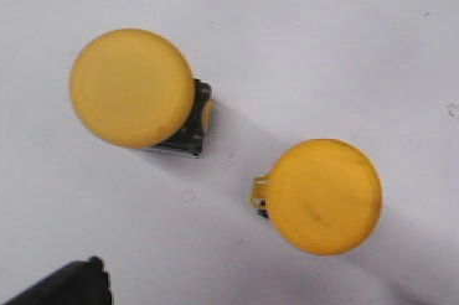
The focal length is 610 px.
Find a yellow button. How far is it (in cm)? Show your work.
Position in the image: (130, 83)
Endpoints: (71, 88), (194, 88)
Apparent span = 194 - 71 = 123 px
Physical span ≈ 3.7 cm
Depth = focal length * physical span / apparent span = 610 * 3.7 / 123 = 18.3 cm
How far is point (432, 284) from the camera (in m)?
0.27
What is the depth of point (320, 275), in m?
0.27
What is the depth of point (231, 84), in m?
0.27
